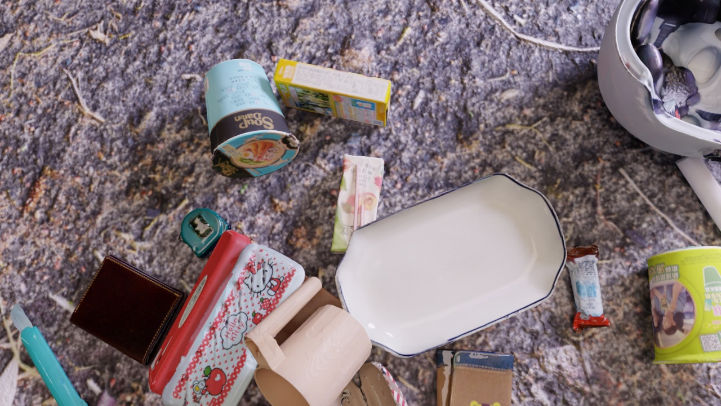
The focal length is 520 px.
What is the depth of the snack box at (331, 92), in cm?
64.9
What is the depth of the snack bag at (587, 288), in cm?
62.2
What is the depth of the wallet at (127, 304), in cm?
63.7
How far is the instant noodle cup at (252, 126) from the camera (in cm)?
64.5
